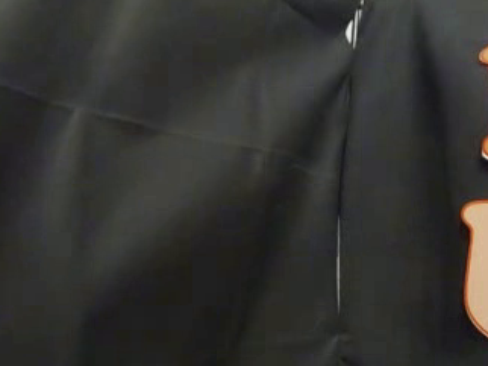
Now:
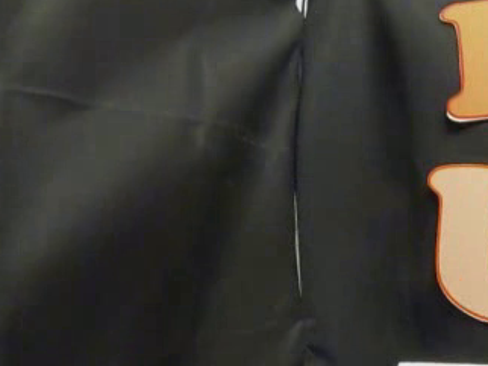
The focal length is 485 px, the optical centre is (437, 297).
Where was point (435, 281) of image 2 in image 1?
[463, 307]
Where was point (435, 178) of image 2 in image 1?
[468, 212]
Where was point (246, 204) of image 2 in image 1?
[295, 226]
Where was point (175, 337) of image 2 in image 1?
[224, 343]
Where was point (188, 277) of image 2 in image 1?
[240, 290]
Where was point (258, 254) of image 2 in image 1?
[303, 272]
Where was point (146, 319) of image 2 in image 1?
[200, 326]
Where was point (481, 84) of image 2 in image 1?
out of view
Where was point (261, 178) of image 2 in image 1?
[309, 202]
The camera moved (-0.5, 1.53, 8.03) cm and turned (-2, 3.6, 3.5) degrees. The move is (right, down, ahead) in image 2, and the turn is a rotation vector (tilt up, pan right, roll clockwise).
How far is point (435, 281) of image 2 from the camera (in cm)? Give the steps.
Match in image 1: (463, 307)
Lens distortion: small
Corrected for the turn = (463, 307) rotated by (2, -3.6, -3.5) degrees = (433, 289)
Disparity in y = 289 - 281 = 8 px, too small to triangulate
Estimated depth: about 84.8 cm
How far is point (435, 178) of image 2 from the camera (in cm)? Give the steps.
Match in image 1: (468, 212)
Lens distortion: too large to triangulate
Estimated depth: about 81.2 cm
